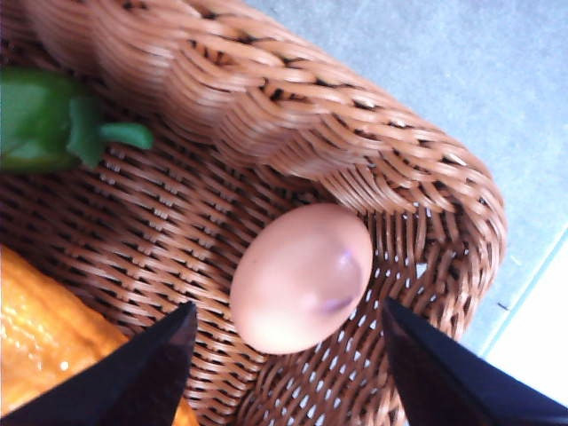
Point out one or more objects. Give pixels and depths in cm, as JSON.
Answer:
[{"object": "orange vegetable", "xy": [53, 346], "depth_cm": 12.3}, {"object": "egg", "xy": [302, 277], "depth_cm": 13.4}]

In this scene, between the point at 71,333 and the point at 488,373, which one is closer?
the point at 488,373

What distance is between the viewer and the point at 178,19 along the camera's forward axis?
0.097m

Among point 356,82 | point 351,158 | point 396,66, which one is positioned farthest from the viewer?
point 396,66

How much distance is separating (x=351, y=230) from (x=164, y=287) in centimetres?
8.0

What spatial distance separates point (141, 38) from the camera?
0.108 m

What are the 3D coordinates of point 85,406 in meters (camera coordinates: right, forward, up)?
(-0.037, 0.071, -0.034)

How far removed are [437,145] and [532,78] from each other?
0.337 ft

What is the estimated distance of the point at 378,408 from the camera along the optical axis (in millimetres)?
134

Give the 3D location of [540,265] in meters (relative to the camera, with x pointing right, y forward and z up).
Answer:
(0.125, 0.207, -0.027)

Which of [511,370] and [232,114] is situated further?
[511,370]

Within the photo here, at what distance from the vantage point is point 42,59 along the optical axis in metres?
0.135

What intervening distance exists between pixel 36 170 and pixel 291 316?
0.089 metres

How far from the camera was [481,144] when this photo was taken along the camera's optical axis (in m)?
0.185

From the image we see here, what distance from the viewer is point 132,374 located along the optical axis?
0.272 ft

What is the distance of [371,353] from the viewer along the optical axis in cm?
14.5

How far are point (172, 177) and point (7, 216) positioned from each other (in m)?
0.059

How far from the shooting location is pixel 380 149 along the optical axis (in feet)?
0.387
